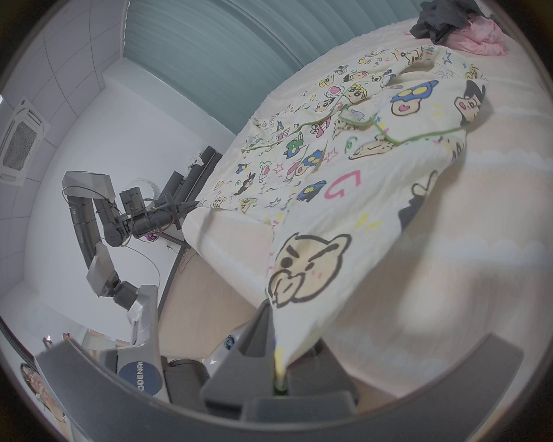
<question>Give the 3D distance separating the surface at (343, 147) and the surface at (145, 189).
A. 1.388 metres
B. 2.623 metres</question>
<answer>B</answer>
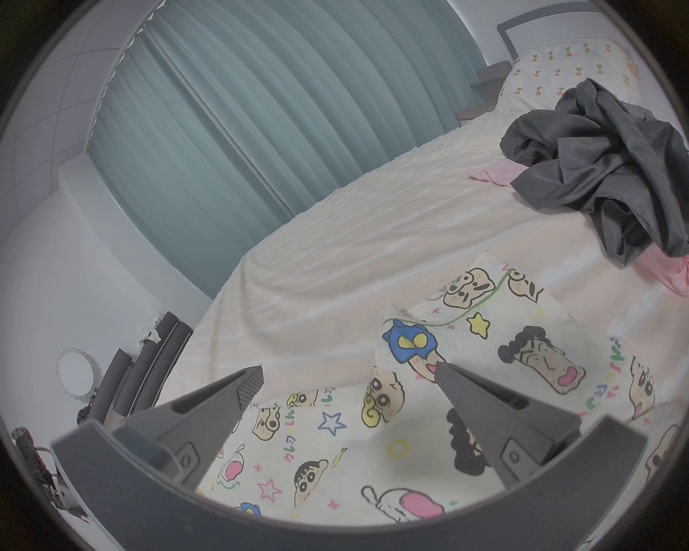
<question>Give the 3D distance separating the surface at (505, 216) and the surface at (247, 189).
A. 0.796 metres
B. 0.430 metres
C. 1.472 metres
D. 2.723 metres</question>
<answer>C</answer>
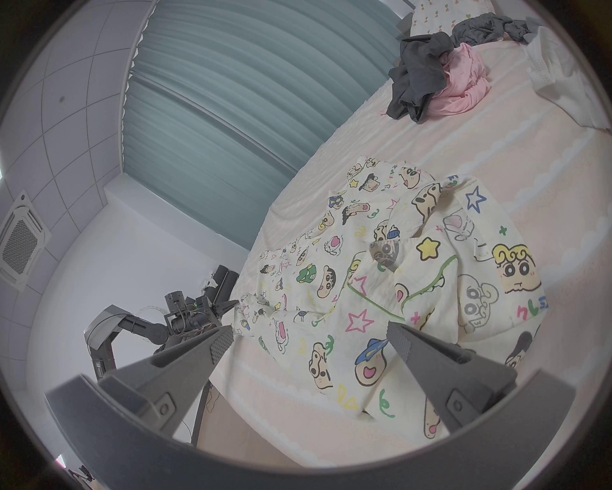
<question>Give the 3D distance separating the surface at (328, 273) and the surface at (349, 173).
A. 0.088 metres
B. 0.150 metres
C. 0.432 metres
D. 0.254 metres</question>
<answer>D</answer>
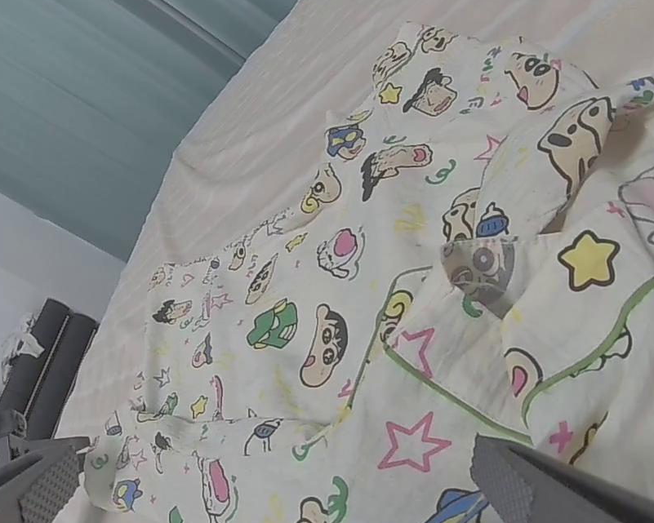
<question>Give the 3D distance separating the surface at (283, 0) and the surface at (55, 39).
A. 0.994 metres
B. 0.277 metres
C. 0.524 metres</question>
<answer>A</answer>
